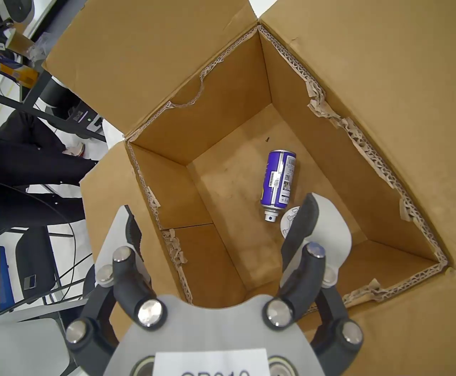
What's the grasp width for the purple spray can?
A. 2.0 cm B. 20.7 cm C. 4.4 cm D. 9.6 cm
C
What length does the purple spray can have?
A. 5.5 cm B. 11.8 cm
B
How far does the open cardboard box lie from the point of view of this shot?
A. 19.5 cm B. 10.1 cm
A
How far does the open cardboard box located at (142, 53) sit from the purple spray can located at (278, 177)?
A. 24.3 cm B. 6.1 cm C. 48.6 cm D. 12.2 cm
A
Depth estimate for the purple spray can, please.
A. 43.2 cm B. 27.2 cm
B
